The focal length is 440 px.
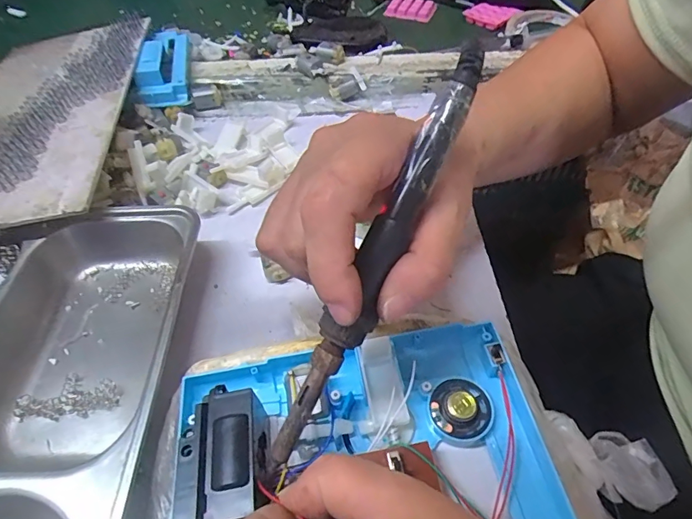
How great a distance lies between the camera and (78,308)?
0.295 metres

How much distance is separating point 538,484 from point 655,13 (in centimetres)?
27.2

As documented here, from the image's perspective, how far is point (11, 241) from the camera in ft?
0.952

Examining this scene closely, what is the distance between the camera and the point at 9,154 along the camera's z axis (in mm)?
318

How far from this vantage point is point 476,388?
0.715 feet

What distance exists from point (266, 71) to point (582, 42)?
29.3cm

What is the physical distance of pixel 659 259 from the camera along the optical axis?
0.230 m

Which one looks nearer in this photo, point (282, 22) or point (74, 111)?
point (74, 111)

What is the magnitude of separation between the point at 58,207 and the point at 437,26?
48.1cm

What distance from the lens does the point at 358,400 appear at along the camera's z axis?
22.5 cm

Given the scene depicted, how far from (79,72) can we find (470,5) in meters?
0.472

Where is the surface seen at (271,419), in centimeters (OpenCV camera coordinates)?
(-3.7, 8.0, 22.2)

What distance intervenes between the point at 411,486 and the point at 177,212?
230 mm

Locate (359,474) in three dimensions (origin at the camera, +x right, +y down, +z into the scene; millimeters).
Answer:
(5, 75, 155)

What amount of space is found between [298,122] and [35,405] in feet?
1.015

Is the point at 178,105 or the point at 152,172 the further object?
the point at 178,105

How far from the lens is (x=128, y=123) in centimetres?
38.0

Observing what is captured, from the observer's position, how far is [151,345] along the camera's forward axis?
0.279 m

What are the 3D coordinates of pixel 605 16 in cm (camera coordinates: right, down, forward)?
(18.3, -17.2, 31.3)

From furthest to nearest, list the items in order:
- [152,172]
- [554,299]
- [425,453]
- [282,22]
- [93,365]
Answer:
1. [554,299]
2. [282,22]
3. [152,172]
4. [93,365]
5. [425,453]

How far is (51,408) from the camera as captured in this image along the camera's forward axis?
25.0 cm

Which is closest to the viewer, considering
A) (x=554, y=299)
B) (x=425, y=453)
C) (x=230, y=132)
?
(x=425, y=453)

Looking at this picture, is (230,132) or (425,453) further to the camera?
(230,132)
